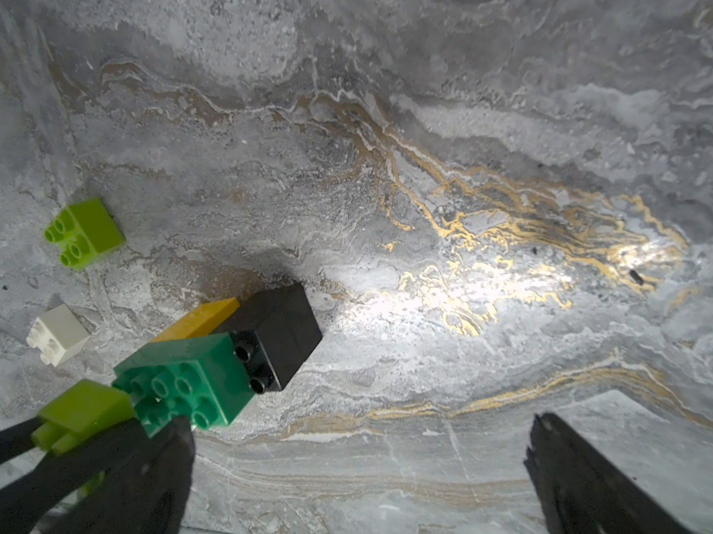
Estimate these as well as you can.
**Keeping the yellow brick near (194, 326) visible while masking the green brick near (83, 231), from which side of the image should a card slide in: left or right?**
Left

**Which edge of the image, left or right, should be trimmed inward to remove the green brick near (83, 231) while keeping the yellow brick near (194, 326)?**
Left

